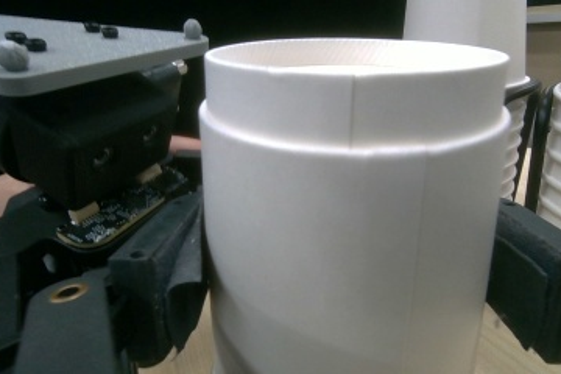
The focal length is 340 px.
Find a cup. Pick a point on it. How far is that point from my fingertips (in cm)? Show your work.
Where the fingertips would meet: pixel (333, 206), depth ≈ 11.2 cm
Cup: pixel (343, 217), depth ≈ 5.1 cm
Ahead = object depth - fingertip depth = 5.1 - 11.2 = -6.1 cm
Right of the fingertips ≈ -0.3 cm
Down from the fingertips ≈ -0.2 cm
Straight-line distance = √(ahead² + right² + down²) = √((-6.1)² + (-0.3)² + (-0.2)²) = 6.1 cm
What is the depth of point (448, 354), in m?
0.068
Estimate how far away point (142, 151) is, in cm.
10.8
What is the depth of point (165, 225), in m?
0.072
